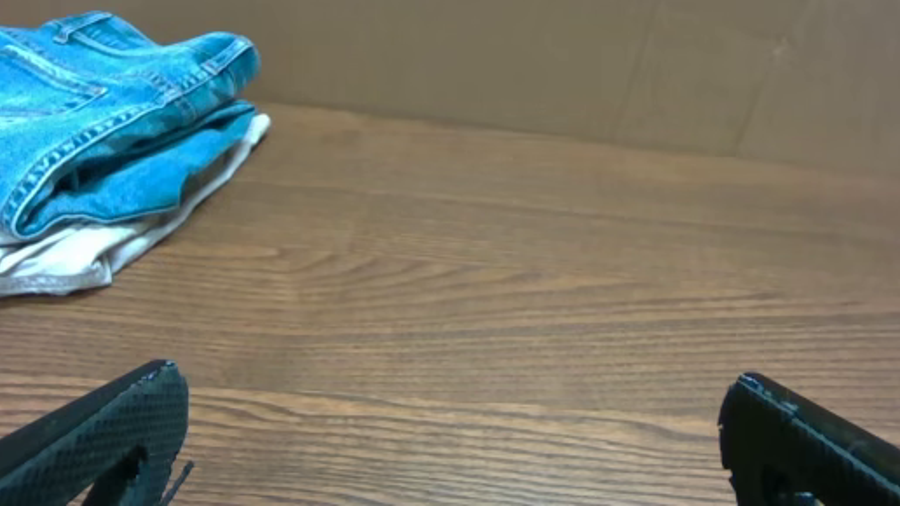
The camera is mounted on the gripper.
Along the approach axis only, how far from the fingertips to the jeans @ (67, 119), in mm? 264 mm.
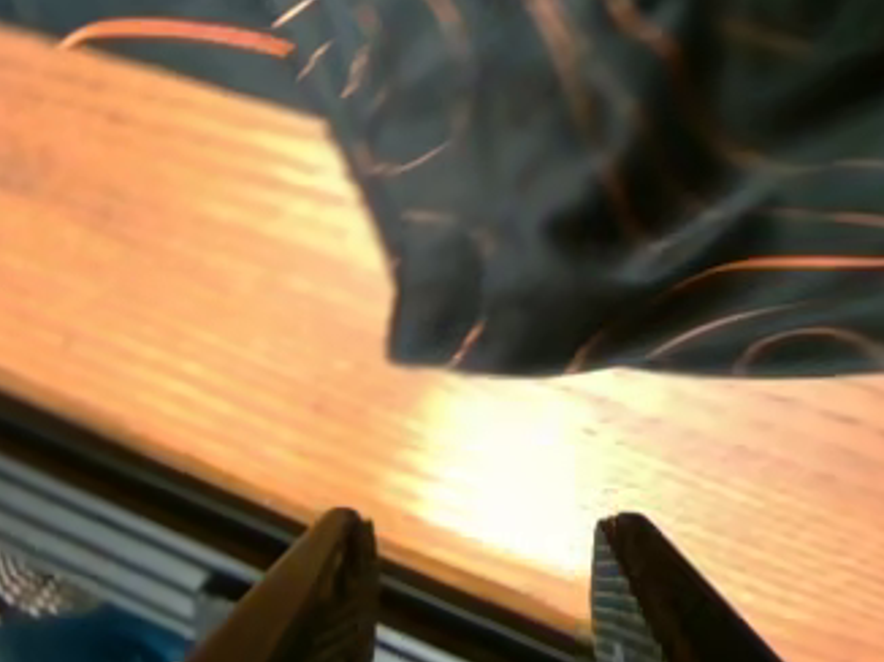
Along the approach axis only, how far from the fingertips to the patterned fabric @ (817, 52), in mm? 57 mm.
